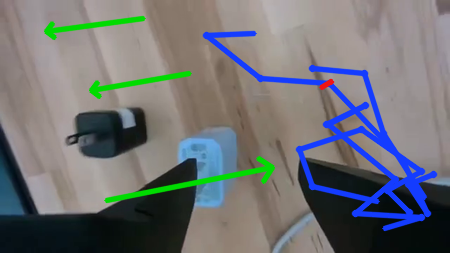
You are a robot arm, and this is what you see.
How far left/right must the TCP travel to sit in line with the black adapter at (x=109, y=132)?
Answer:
Should be 8.8 centimeters left.
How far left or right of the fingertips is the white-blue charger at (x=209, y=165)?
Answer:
About 2.0 centimeters left.
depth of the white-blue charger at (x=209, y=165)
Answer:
Close to 12.7 centimeters.
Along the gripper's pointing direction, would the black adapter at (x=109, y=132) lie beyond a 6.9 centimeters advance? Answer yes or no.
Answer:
No.
